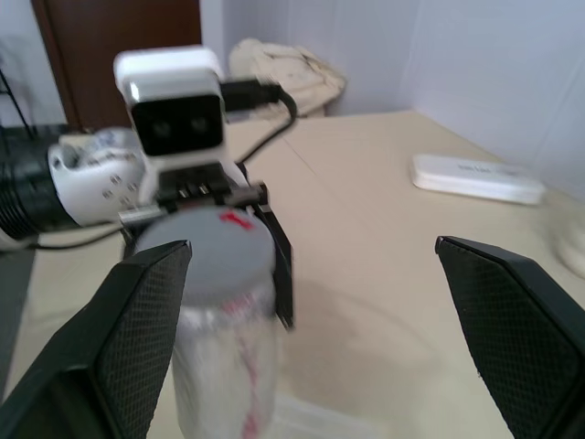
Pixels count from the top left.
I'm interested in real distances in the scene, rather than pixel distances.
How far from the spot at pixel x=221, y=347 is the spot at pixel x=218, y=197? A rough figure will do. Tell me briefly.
About 0.08m.

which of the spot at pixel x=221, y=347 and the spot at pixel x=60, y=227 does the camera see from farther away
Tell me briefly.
I think the spot at pixel x=60, y=227.

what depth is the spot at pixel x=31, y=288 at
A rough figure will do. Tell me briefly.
It's about 0.37m away.

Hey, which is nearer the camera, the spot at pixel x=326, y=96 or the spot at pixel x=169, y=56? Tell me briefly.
The spot at pixel x=169, y=56, by the look of it.

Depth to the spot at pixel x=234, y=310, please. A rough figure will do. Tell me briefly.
Estimated at 0.12m.

